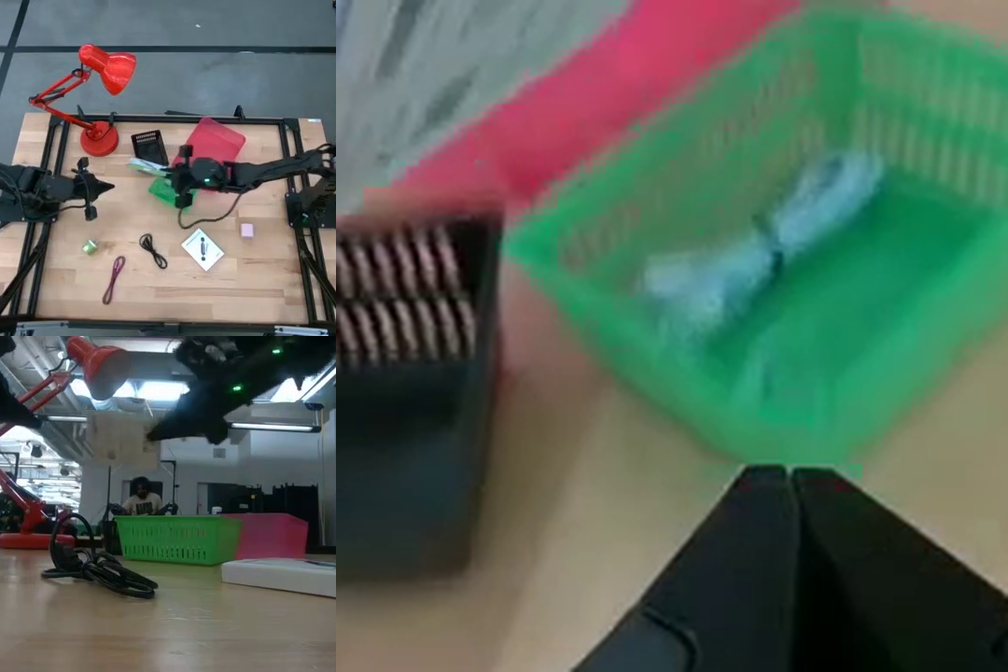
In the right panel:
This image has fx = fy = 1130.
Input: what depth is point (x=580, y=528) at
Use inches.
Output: The camera is 12.6 in from point (x=580, y=528).
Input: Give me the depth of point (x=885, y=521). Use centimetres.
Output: Looks like 9.1 cm.
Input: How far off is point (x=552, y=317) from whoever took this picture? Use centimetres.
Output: About 37.8 cm from the camera.
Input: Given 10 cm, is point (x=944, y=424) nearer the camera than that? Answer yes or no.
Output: no
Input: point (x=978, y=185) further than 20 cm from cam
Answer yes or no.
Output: yes
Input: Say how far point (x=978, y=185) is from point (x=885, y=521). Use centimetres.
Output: Roughly 29.7 cm.
